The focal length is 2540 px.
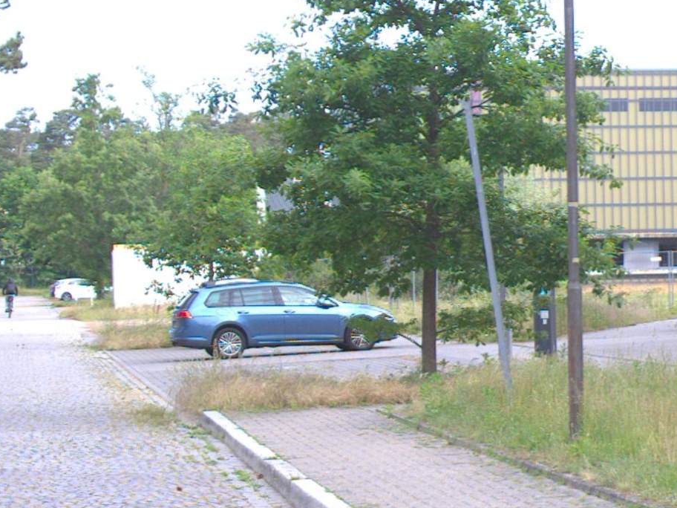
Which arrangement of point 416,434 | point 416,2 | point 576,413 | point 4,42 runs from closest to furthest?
point 576,413, point 416,434, point 416,2, point 4,42

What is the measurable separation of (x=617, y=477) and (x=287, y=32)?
13.0 meters

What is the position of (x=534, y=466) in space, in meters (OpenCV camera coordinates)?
(1.43, 1.55, 18.57)

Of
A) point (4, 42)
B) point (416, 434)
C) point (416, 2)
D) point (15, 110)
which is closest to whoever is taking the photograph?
point (416, 434)

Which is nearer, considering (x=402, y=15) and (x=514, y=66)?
(x=514, y=66)

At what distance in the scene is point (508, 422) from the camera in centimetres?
2025

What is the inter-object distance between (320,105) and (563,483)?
11915 millimetres

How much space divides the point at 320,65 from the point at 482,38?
2.02 metres

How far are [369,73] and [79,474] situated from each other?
343 inches

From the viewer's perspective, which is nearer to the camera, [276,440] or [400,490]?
[400,490]

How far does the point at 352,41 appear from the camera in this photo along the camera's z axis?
29.1 metres

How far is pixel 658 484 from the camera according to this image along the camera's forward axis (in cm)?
1566

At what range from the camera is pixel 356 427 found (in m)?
24.4

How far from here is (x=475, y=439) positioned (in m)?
21.2

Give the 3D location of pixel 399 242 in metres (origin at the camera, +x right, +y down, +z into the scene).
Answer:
(0.74, -0.14, 30.49)

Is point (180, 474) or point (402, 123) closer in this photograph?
point (180, 474)

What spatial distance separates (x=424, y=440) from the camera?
72.8 ft

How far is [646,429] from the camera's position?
17.8 m

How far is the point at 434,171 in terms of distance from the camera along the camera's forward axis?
93.6 ft

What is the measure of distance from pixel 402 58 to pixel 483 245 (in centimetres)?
230

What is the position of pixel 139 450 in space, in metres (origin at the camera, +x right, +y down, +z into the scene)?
(-1.82, 1.79, 23.50)

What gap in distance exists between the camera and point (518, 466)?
1888 cm

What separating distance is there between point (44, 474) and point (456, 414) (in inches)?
167
